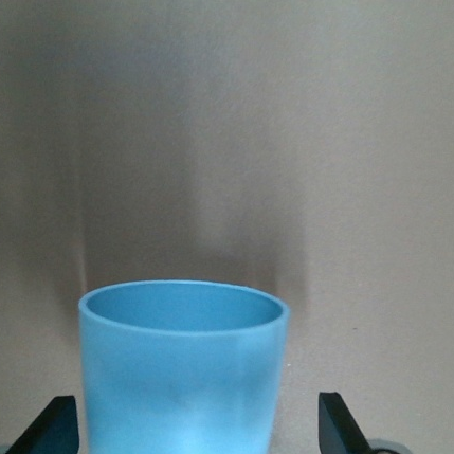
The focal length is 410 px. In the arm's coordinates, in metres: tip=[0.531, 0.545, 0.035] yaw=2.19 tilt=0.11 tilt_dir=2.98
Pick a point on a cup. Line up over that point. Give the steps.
Cup: pixel (182, 400)
Where the gripper would land: (198, 402)
Gap right in the image ≈ -0.005 m
Gap up in the image ≈ 0.017 m
Image right, in the arm's axes = (cos(yaw), sin(yaw)) = (cos(2.19), sin(2.19)) = (-0.580, 0.814)
Image up, in the arm's axes = (-sin(yaw), cos(yaw)) = (-0.814, -0.580)
Move = gap right × image right + gap up × image up = -0.005 × (-0.580, 0.814) + 0.017 × (-0.814, -0.580) = (-0.011, -0.014) m
New position = tip + move = (0.531, 0.545) + (-0.011, -0.014) = (0.520, 0.531) m
Length of the move = √((-0.011)² + (-0.014)²) = 0.018 m
Lined up before moving (within 0.02 m)? 0.018 < 0.02, so yes
